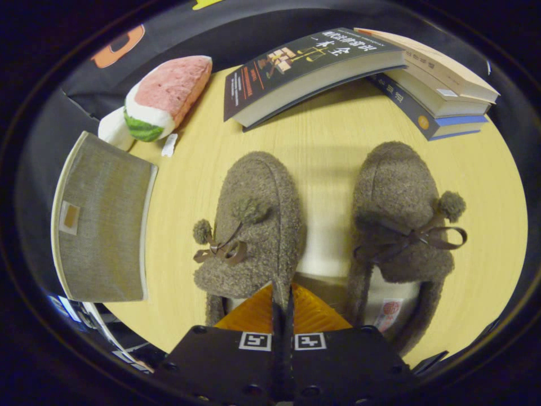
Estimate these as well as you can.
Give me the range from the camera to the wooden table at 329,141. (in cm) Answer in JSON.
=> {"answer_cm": 20.6}
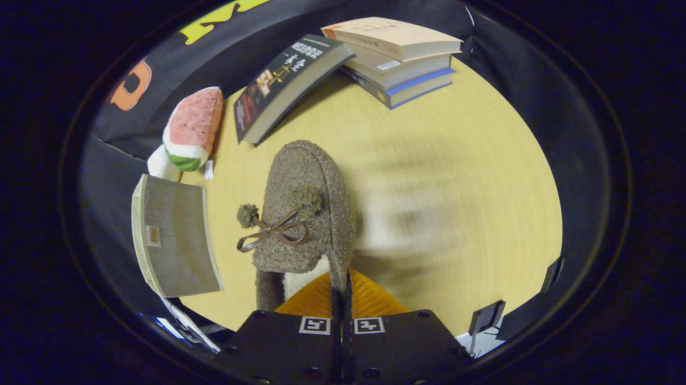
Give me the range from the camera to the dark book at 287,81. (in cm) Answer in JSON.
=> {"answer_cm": 21.7}
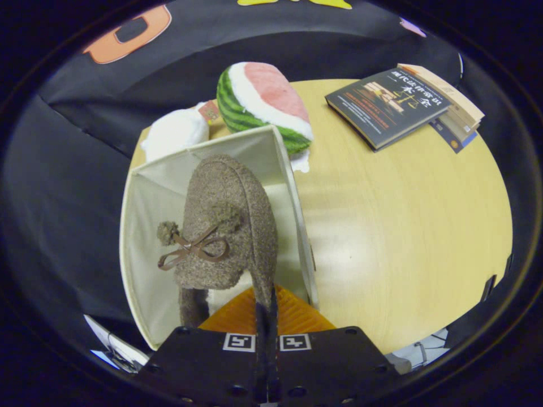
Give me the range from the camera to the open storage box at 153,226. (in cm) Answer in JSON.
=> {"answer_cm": 21.3}
